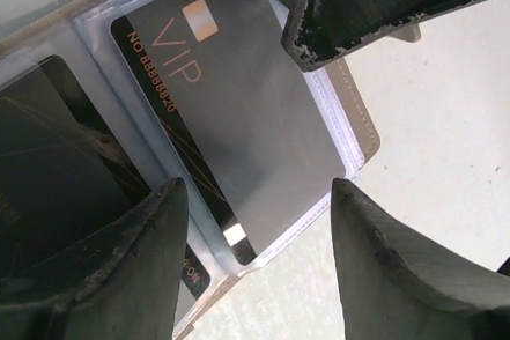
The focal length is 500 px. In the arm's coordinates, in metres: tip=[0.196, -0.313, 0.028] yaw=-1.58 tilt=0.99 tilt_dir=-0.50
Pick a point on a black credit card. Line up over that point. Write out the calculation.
Black credit card: at (221, 79)
Spot straight below the gripper: (236, 184)
Gap right in the picture ≈ -0.005 m
Gap up in the picture ≈ 0.033 m
Picture right, in the arm's axes = (cos(yaw), sin(yaw)) = (cos(-1.58), sin(-1.58)) = (-0.009, -1.000)
Picture up, in the arm's axes = (-sin(yaw), cos(yaw)) = (1.000, -0.009)
Move = gap right × picture right + gap up × picture up = -0.005 × (-0.009, -1.000) + 0.033 × (1.000, -0.009) = (0.033, 0.005) m
Target = tip + move = (0.196, -0.313) + (0.033, 0.005) = (0.229, -0.308) m
Length of the move = √(0.033² + 0.005²) = 0.033 m
Lined up to begin with (within 0.02 m)? 0.033 ≥ 0.02, so no
